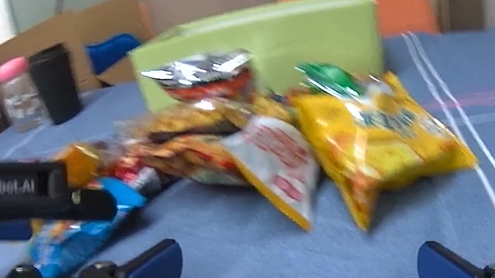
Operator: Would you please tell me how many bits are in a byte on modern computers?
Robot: Eight bits.
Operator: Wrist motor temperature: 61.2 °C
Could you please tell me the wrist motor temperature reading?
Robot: The wrist motor temperature is 61.2 °C.
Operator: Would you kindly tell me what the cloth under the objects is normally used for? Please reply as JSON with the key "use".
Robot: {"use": "covering a surface such as a table"}
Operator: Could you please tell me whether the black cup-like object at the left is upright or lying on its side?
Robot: It is upright.
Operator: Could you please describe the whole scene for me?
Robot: Several shiny, colourful snack-style packets are piled on a blue cloth with pale stripes, with a light green box behind them. A black cup-like object and a clear container with a pink top stand at the left. Parts of a dark gripper are visible along the edges of the slightly blurry photo.
